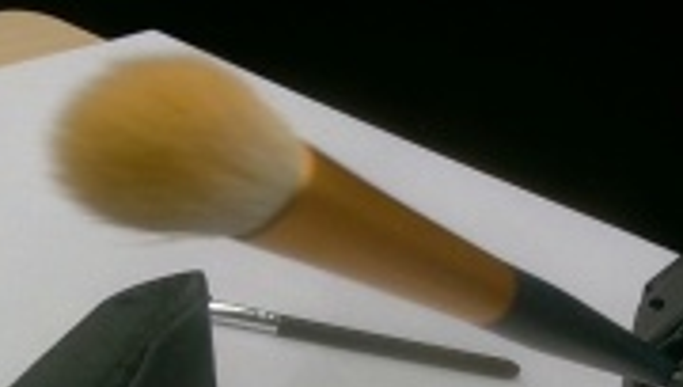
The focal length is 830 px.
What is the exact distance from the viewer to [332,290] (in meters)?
0.360

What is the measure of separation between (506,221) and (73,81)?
254 millimetres

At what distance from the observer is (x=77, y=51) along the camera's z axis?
0.527 metres

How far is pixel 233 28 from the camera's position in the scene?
1.201 m

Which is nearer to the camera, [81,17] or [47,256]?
[47,256]

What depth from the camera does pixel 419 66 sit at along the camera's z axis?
1.078 meters

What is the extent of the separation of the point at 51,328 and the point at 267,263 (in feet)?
0.327

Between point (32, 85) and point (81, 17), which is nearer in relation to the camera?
point (32, 85)

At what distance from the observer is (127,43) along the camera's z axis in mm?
554

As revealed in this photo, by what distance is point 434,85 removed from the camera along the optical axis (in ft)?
3.528

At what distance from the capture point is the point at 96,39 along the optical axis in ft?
1.974

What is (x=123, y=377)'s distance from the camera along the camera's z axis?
77 mm

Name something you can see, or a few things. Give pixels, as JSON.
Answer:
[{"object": "makeup brush", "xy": [377, 244]}]

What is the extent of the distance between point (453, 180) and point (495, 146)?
582mm

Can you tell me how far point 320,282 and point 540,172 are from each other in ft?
2.393

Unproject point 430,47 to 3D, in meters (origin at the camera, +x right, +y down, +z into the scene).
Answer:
(0.116, -0.184, 1.063)

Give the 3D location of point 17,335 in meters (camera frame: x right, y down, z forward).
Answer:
(-0.109, 0.049, 0.290)
